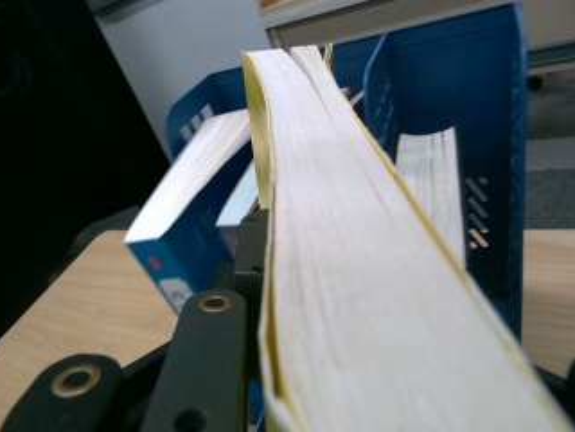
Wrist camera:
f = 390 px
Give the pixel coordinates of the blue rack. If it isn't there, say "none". column 468, row 108
